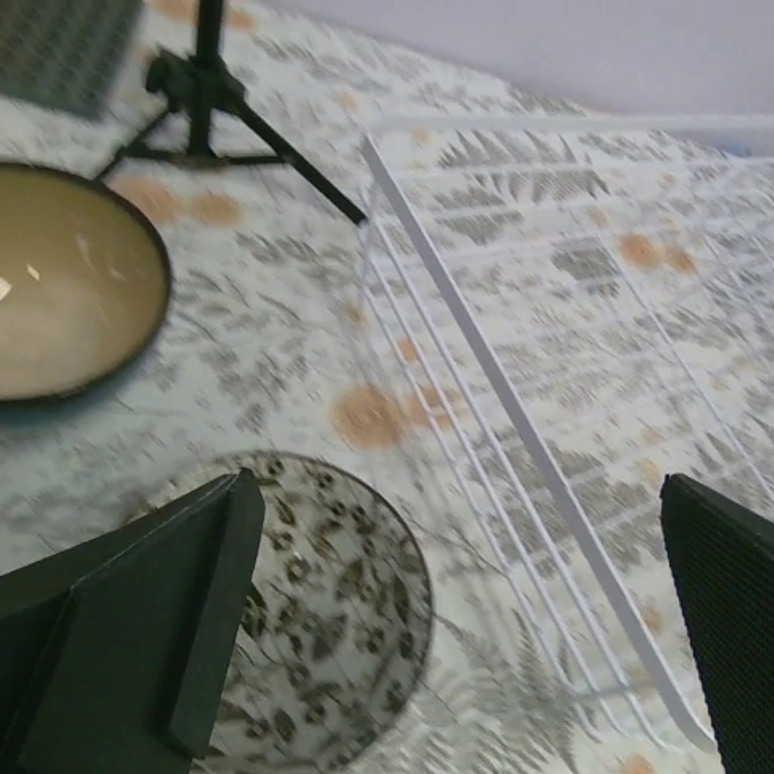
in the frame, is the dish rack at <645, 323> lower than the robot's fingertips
No.

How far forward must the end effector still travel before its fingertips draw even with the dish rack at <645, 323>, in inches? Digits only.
11.2

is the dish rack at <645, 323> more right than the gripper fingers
Yes.

